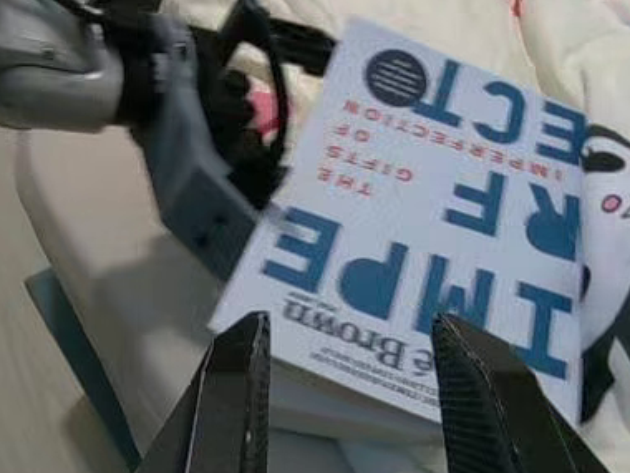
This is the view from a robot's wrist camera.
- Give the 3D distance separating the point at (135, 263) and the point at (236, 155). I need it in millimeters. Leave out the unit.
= 129
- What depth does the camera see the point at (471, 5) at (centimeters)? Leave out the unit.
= 41.4
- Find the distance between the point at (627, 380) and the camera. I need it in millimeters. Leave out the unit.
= 231
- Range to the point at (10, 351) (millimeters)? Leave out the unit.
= 1109
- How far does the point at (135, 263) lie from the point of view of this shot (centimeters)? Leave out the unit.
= 37.5
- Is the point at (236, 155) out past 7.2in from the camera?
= yes
